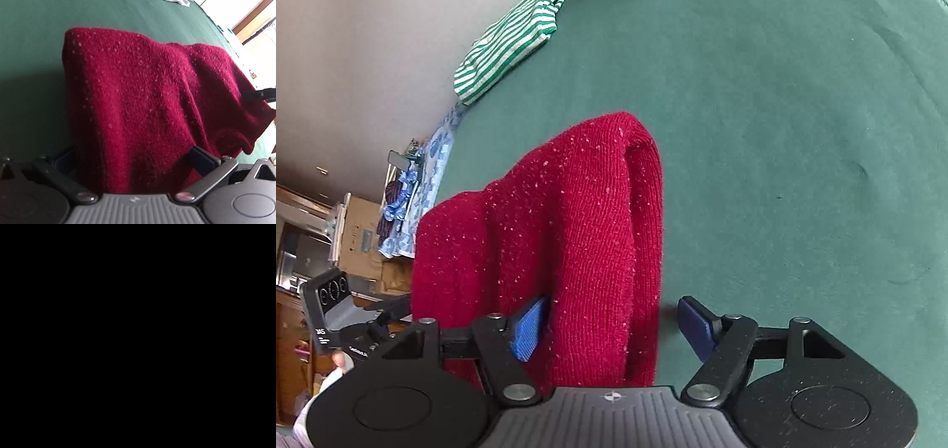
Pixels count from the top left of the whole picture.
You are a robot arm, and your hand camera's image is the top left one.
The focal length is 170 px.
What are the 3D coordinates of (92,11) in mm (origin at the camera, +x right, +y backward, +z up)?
(-76, -242, 168)

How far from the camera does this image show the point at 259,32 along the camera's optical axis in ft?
4.02

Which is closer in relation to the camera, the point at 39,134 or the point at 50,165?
the point at 50,165

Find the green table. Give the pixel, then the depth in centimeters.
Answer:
(5, 45), 14.8 centimeters

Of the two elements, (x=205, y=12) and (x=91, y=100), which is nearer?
(x=91, y=100)

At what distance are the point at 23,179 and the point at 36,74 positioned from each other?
0.413 ft

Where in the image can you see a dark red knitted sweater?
(149, 101)

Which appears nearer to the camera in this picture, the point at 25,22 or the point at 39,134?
the point at 39,134

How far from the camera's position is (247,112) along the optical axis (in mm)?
219

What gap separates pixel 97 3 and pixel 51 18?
10.1 centimetres

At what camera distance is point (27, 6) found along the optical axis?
185 millimetres

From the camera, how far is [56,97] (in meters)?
0.16

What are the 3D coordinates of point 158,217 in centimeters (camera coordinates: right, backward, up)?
(0.7, -5.2, -3.7)

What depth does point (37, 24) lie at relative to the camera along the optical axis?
182 millimetres

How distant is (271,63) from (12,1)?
2.71 meters

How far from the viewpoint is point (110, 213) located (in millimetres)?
54

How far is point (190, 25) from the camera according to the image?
392 millimetres

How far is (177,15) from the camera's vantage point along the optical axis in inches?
15.23

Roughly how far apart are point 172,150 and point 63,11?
0.813ft
